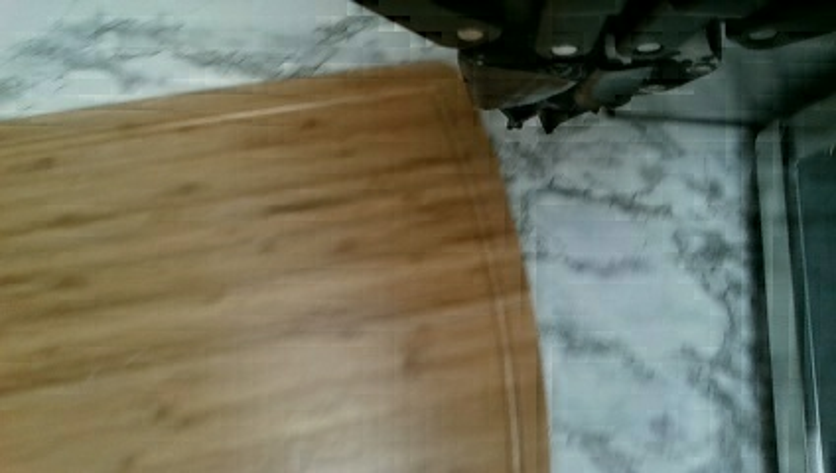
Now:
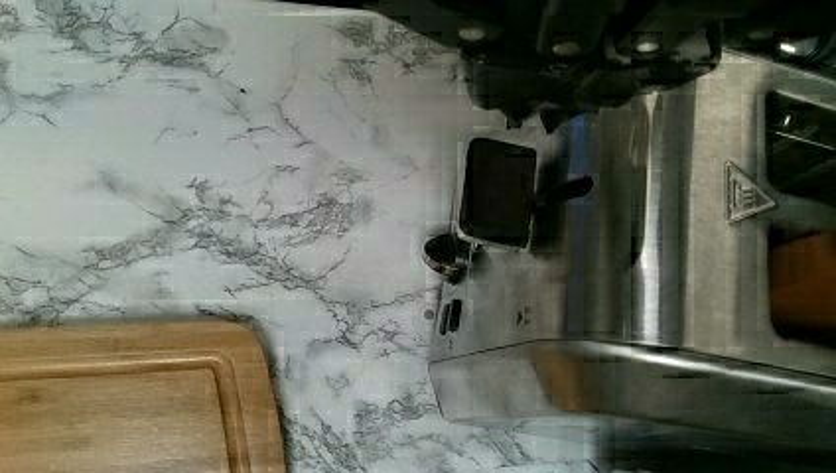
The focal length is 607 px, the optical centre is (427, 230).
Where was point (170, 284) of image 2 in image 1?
[381, 48]
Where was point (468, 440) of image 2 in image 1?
[628, 143]
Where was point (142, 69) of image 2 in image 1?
out of view
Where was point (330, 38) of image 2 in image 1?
out of view
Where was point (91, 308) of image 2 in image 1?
[332, 69]
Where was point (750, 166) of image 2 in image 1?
out of view
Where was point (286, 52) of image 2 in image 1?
out of view
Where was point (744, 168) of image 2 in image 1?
out of view
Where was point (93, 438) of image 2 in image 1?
[358, 147]
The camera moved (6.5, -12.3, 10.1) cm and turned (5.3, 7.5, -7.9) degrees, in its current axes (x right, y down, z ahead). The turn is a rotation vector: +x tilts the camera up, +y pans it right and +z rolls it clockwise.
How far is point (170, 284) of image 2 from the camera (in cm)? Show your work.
Match in image 1: (381, 48)
Lens distortion: small
Without the rotation = (381, 48) rotated by (-5.3, -7.5, 7.9) degrees = (324, 95)
Shift in y = 95 − 284 = -189 px
Pixels from centre = 95 − 230 = -135 px
Depth = (focal length × move down − pixels from centre × move ahead) / shift = (607 × (-12.3) − (-135) × 10.1) / (-189) = (-7466.1 − (-1363.5)) / (-189) = -6102.6 / (-189) = 32.3 cm
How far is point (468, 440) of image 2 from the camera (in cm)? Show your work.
Match in image 1: (628, 143)
Lens distortion: small
Without the rotation = (628, 143) rotated by (-5.3, -7.5, 7.9) degrees = (548, 223)
Shift in y = 223 − 440 = -217 px
Pixels from centre = 223 − 230 = -7 px
Depth = (focal length × move down − pixels from centre × move ahead) / shift = (607 × (-12.3) − (-7) × 10.1) / (-217) = (-7466.1 − (-70.7)) / (-217) = -7395.4 / (-217) = 34.1 cm
